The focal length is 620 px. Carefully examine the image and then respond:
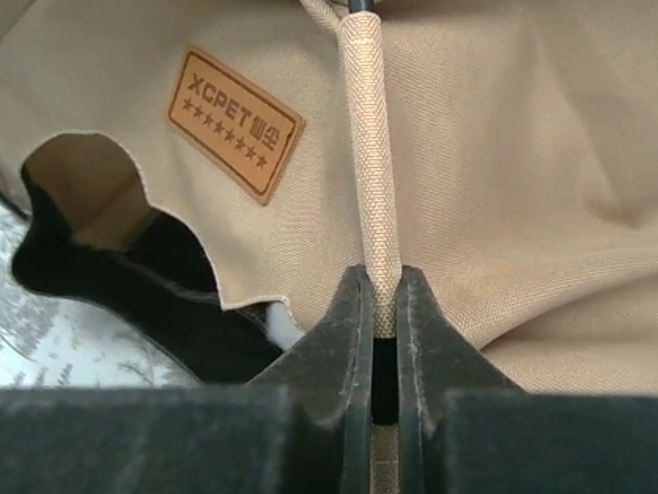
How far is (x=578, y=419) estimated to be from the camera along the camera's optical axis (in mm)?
33

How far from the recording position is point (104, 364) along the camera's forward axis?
0.475 m

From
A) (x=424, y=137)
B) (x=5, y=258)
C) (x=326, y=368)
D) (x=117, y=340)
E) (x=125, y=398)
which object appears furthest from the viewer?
(x=5, y=258)

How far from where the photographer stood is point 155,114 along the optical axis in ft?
0.729

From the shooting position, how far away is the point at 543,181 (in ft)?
0.596

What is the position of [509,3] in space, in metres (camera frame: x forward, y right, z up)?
(0.166, 0.051, 0.069)

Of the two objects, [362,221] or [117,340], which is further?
[117,340]

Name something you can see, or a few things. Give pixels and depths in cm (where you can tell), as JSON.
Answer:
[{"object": "tent", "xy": [600, 118], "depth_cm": 18.5}, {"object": "brown label", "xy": [235, 123], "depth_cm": 19.8}, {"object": "white pom-pom", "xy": [280, 320]}]

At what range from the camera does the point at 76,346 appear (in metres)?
0.487

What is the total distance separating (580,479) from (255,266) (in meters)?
0.168

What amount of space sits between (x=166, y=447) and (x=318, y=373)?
0.053m

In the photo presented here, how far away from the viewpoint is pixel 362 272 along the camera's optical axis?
138mm

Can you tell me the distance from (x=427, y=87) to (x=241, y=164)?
2.77 inches

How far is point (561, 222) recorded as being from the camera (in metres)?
0.186

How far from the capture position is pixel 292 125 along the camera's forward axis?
183mm

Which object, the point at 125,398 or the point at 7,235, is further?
the point at 7,235

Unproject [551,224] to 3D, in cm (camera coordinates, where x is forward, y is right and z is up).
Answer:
(18.4, 6.8, 0.7)
